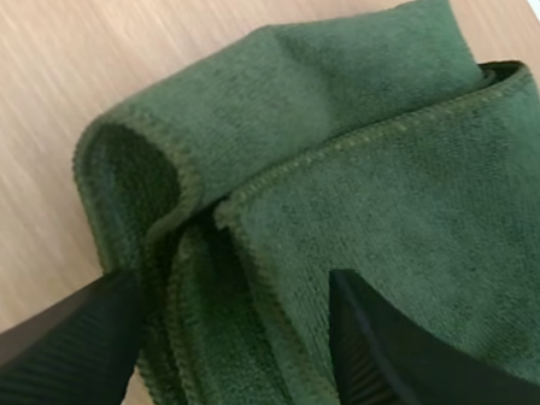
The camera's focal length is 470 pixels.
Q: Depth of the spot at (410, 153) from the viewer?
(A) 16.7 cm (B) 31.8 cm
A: (A)
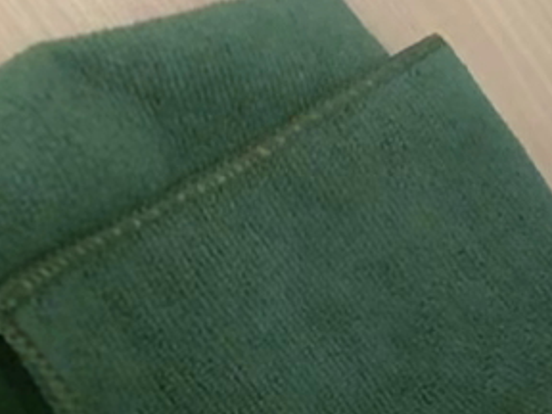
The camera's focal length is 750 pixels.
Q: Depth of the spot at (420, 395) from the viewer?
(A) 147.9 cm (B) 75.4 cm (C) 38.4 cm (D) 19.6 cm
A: (D)
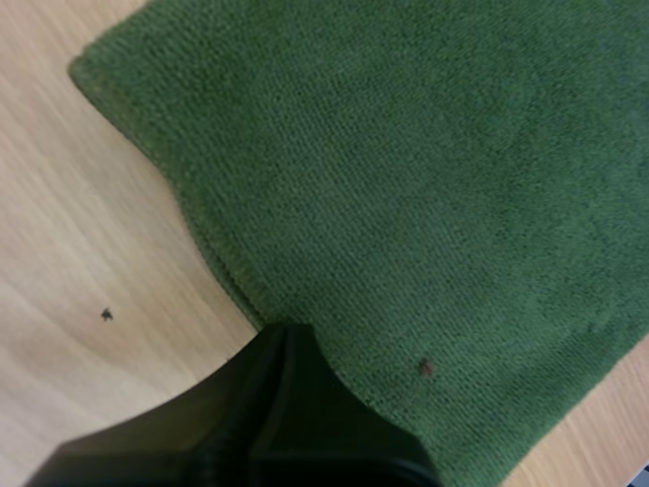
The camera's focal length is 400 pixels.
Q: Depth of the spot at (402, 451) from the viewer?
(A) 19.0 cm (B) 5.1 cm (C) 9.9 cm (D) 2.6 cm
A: (B)
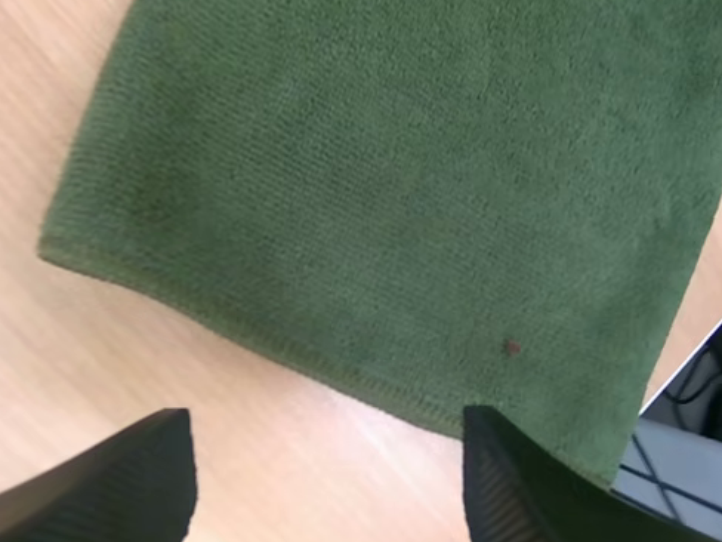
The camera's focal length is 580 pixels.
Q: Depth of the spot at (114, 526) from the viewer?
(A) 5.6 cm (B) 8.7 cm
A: (B)
